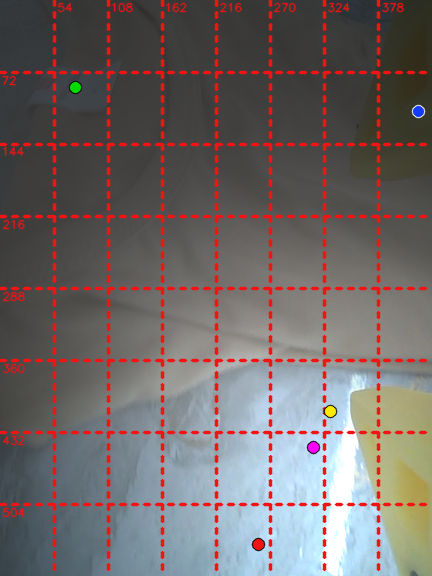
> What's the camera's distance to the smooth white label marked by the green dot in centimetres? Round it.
15
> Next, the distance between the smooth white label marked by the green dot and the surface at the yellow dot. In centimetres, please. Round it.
15
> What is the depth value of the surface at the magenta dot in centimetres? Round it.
14
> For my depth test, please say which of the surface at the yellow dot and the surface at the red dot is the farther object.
surface at the yellow dot
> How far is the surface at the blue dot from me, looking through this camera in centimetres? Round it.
6
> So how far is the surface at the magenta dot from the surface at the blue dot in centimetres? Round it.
11
